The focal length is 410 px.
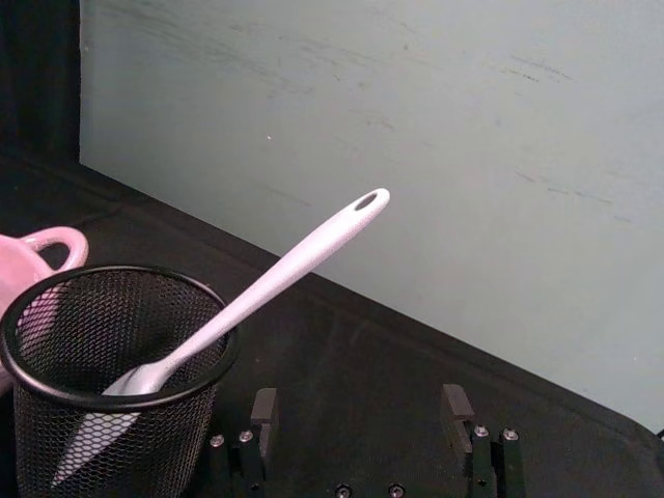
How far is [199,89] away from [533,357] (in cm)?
79.2

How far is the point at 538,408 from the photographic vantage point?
375 millimetres

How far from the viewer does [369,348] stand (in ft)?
1.250

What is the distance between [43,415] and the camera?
14.5cm

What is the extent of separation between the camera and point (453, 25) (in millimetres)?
594

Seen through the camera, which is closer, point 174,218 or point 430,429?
point 430,429

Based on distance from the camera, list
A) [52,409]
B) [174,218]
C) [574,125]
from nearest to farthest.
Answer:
[52,409] < [174,218] < [574,125]

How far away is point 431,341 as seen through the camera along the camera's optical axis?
411 mm

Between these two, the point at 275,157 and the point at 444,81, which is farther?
the point at 275,157

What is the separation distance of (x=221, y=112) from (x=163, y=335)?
62.0 cm

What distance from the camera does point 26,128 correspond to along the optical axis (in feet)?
2.600

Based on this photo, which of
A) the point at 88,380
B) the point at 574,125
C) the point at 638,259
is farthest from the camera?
the point at 638,259

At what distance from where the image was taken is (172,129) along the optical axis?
79.8 centimetres

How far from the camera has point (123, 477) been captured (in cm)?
16.6

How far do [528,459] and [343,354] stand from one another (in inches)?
6.77

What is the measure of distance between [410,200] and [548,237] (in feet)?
0.759

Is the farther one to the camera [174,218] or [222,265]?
[174,218]

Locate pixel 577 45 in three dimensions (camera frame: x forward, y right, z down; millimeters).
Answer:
(559, 340, -283)

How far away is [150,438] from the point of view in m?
0.163

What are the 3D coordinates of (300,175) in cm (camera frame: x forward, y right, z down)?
(75.2, -5.7, -13.6)

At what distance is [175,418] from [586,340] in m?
0.753

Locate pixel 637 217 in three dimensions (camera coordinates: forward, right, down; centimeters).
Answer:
(61.6, 46.5, -4.9)

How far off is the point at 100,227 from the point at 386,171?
1.499 feet
